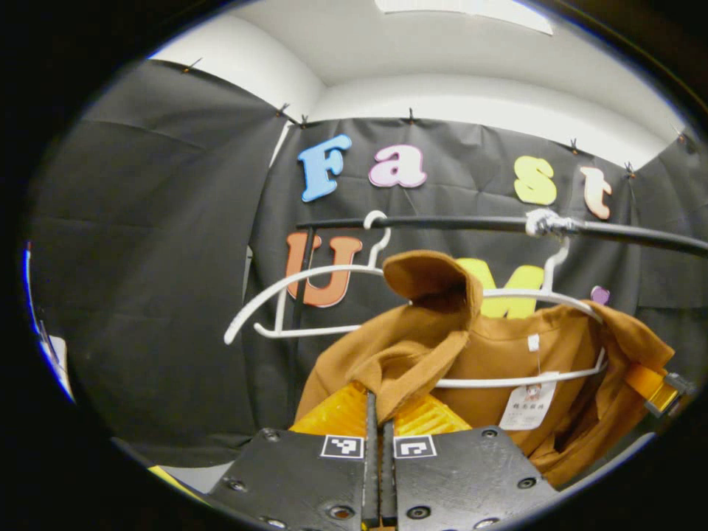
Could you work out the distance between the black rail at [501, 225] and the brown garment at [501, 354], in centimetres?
14.3 cm
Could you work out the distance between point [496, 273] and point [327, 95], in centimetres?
224.6 cm
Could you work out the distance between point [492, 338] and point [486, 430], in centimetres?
14.6 cm
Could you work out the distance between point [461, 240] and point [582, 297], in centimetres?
46.6 cm
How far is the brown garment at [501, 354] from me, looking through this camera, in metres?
0.167 m
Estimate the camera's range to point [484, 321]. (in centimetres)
19.7 cm
